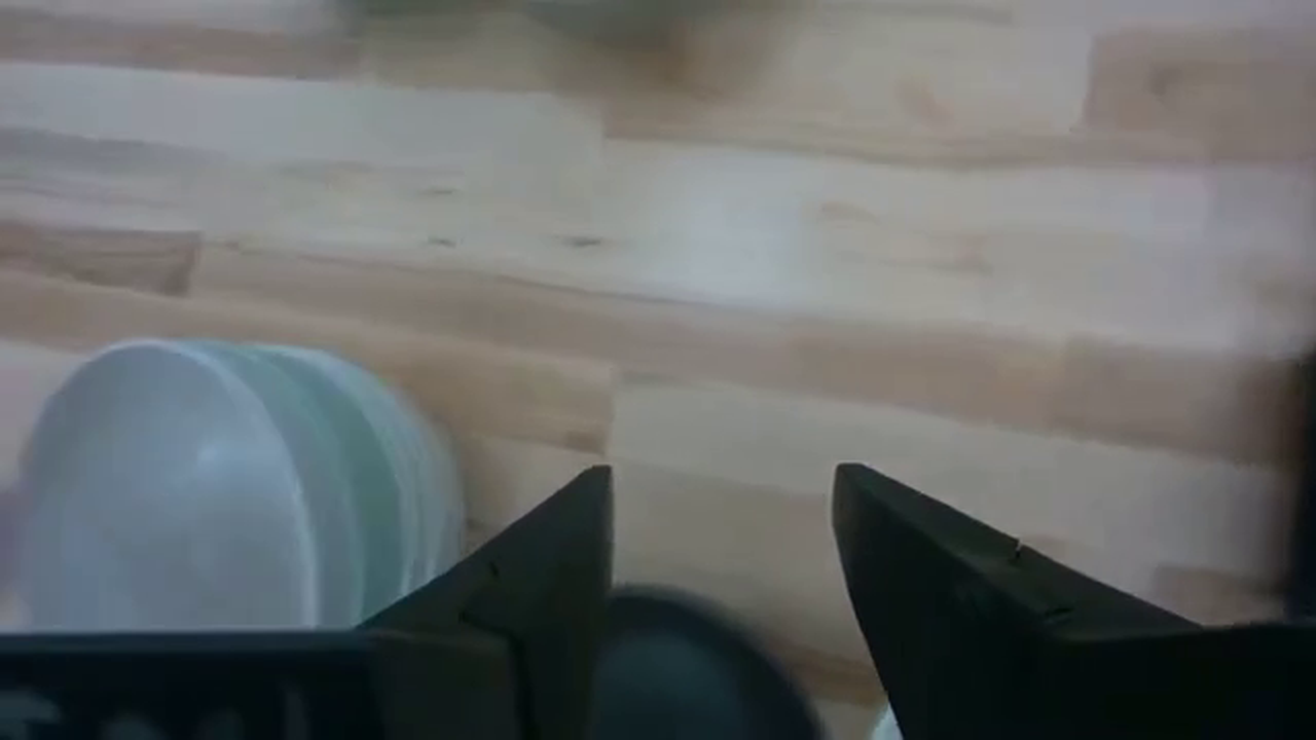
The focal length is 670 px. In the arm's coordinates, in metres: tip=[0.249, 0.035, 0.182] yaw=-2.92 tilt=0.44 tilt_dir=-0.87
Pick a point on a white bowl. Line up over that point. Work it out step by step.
White bowl: pixel (167, 535)
Going straight down, the gripper lands at: (775, 428)
Error right in the image ≈ -0.235 m
Error up in the image ≈ -0.043 m
Image right, in the arm's axes = (cos(yaw), sin(yaw)) = (cos(-2.92), sin(-2.92)) = (-0.976, -0.220)
Image up, in the arm's axes = (-sin(yaw), cos(yaw)) = (0.220, -0.976)
Move = error right × image right + error up × image up = -0.235 × (-0.976, -0.220) + (-0.043) × (0.220, -0.976) = (0.220, 0.094) m
Goal = tip + move = (0.249, 0.035) + (0.220, 0.094) = (0.469, 0.129) m
Length of the move = √(0.220² + 0.094²) = 0.239 m
Lined up before moving (within 0.02 m)? 0.239 ≥ 0.02, so no
